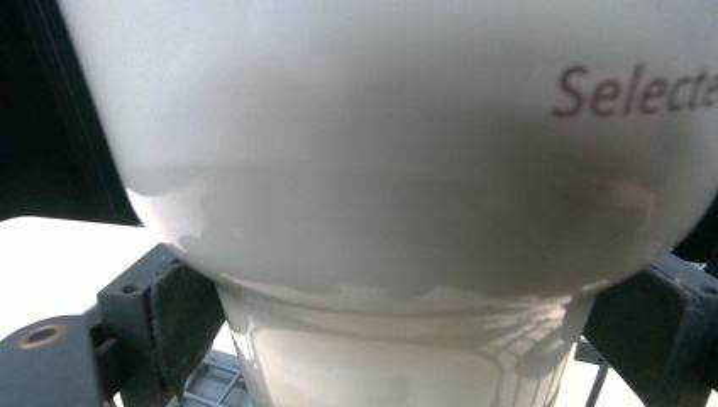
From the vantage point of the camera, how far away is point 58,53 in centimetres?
104.0

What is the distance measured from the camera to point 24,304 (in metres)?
0.35

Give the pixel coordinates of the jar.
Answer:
(398, 170)

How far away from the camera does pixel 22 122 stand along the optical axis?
1.01 metres

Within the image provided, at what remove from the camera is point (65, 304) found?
1.167 ft
